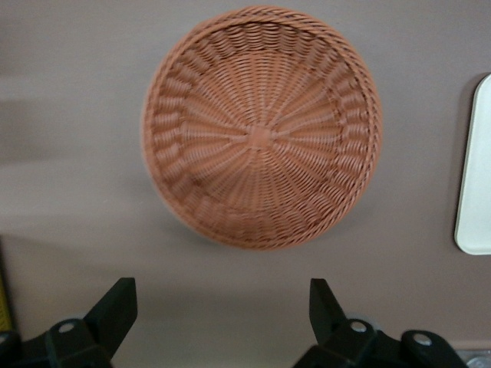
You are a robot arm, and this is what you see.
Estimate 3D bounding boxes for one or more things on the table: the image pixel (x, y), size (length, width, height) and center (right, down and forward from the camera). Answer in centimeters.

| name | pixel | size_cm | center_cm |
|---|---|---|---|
| round wicker basket | [261, 128] | [28.1, 27.7, 6.1] | [1.9, -6.0, 38.7] |

